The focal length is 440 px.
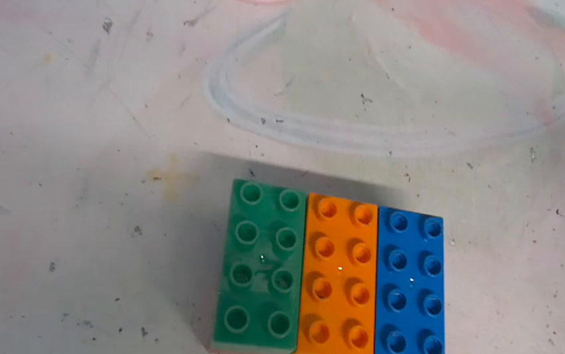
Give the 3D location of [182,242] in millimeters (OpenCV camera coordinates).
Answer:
(-47, 31, 216)

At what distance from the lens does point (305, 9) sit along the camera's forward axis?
0.282 meters

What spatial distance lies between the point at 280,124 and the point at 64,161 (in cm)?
10.7

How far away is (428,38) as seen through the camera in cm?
29.3

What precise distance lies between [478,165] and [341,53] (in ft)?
0.342

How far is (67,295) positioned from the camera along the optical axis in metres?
0.199

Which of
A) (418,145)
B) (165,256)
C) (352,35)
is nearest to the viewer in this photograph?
(165,256)

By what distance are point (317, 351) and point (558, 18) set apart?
298 mm

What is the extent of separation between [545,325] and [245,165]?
0.184 m

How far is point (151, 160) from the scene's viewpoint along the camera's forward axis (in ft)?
0.752

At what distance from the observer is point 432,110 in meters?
0.272

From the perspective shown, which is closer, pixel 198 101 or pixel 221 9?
pixel 198 101

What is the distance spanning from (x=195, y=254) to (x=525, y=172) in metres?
0.202

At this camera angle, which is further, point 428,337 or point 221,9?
point 221,9

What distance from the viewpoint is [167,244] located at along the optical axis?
214mm

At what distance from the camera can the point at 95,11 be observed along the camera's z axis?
0.844 feet

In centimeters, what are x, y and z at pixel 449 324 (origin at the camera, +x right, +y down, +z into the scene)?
(8.8, 7.3, 22.1)

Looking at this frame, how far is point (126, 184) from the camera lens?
0.222m

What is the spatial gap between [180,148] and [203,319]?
8.2 centimetres

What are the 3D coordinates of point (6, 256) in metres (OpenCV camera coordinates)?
(-0.119, 0.033, 0.201)

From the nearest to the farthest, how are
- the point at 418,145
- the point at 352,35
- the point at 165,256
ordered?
the point at 165,256 < the point at 418,145 < the point at 352,35

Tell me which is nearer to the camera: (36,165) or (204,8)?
(36,165)

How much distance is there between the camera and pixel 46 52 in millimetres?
243
